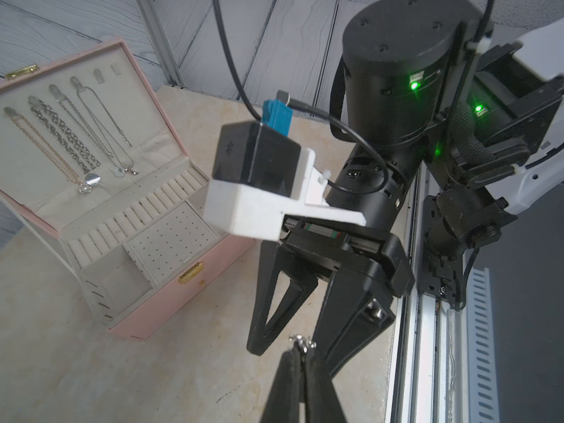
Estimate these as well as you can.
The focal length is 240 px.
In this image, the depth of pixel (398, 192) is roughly 17 centimetres.
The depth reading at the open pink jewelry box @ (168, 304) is 35 centimetres.
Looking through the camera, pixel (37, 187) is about 33 centimetres away.
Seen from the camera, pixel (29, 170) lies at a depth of 32 centimetres.
